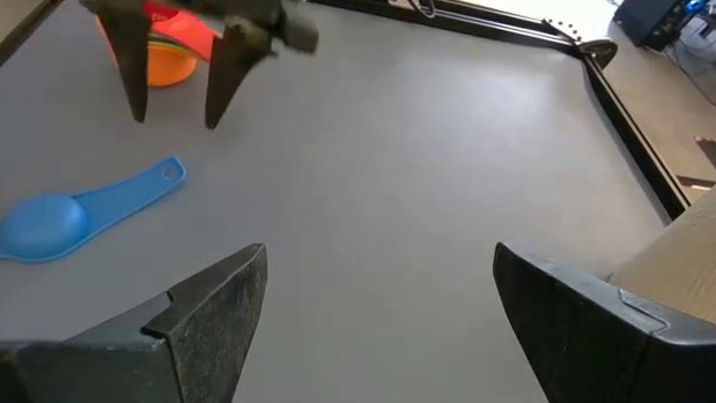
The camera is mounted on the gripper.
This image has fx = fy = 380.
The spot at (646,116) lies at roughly 223.8 centimeters from the camera.
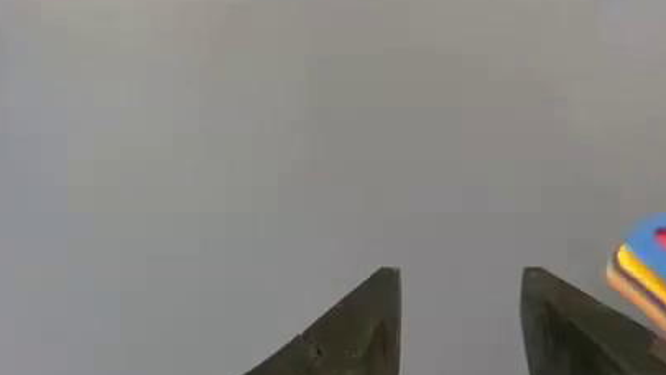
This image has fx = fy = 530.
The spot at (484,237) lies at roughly 22.5 centimeters from the camera.
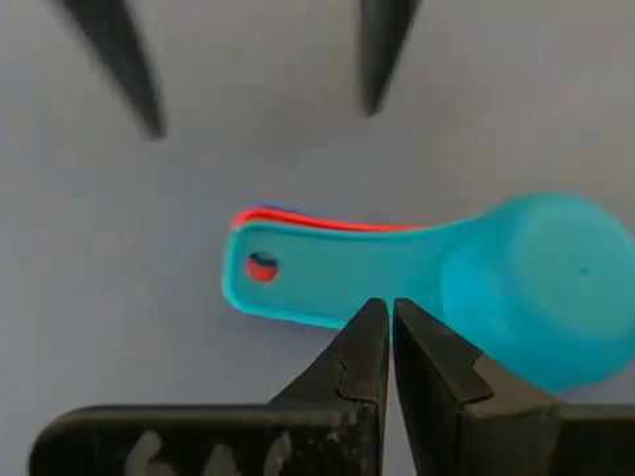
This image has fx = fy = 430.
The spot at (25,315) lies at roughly 14.5 centimeters from the camera.
